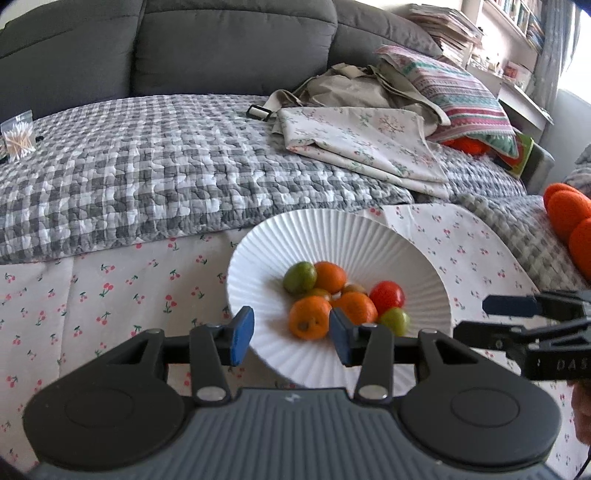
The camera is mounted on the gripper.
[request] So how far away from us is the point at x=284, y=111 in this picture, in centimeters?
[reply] It's 48.7 cm away.
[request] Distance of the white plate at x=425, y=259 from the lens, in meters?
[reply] It's 0.277 m away.
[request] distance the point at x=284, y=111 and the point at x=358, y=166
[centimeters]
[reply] My estimate is 20.9 cm.
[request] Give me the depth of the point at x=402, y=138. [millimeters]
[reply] Approximately 492 mm.
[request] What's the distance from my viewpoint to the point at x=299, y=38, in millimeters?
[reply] It's roughly 620 mm from the lens.
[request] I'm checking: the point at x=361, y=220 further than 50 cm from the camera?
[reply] Nope.
